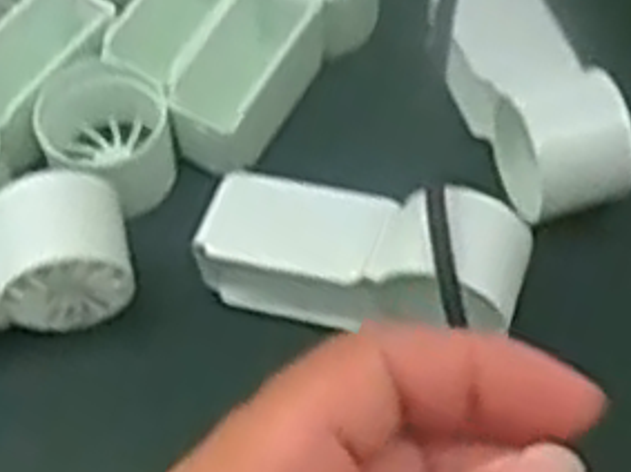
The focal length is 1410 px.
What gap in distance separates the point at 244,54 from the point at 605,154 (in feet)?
0.41

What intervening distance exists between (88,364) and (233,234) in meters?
0.07

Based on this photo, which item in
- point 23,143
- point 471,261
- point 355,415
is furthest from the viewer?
point 23,143

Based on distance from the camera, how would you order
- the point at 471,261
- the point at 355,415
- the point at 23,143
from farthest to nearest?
the point at 23,143
the point at 471,261
the point at 355,415

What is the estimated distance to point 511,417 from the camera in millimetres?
270

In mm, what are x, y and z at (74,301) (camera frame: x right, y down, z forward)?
(-70, 19, 412)

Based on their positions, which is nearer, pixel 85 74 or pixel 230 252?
pixel 230 252

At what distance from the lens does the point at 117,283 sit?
1.350 feet

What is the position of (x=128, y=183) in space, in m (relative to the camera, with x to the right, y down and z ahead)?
(-0.057, -0.016, 0.431)

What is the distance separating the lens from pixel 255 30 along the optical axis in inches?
18.27

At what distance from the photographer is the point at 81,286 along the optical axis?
40.7 centimetres

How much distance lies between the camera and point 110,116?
18.14 inches

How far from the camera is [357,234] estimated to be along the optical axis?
408 millimetres

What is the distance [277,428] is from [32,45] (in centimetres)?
23.7

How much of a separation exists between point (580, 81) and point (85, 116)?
0.15 meters

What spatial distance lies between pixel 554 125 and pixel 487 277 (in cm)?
5.2

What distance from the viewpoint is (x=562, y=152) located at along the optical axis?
40.6cm

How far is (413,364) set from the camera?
267 mm

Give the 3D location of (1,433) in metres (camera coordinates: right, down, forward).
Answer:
(-0.098, 0.062, 0.437)

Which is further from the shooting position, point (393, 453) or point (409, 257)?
point (409, 257)

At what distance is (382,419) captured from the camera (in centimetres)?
26.6

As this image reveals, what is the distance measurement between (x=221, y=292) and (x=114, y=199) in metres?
0.04
